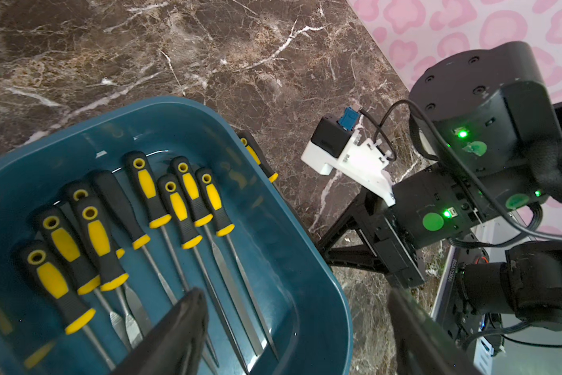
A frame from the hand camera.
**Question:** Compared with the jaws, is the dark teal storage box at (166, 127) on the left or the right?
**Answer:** left

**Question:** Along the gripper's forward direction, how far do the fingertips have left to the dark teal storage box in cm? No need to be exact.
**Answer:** 15

